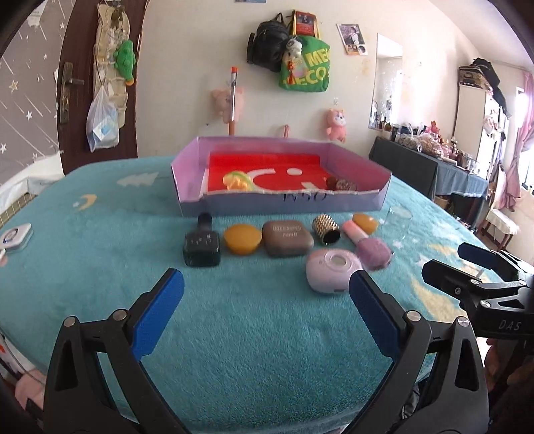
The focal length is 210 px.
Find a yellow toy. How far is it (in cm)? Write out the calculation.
Position in the image: (238, 180)
Edge pixels: (222, 181), (252, 181)
Size in pixels = 252 - 222 = 30 px
Actual size ≈ 4.2 cm
Depth = focal length · actual size / size in pixels = 210 · 4.2 / 30 = 29.4 cm
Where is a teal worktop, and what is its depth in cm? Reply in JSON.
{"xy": [100, 254], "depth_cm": 16.7}
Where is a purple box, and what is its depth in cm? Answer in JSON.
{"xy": [284, 204], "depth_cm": 25.6}
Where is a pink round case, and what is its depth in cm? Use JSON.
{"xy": [332, 270], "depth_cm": 15.4}
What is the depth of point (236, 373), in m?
0.10
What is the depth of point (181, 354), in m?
0.10
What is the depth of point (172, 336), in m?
0.11
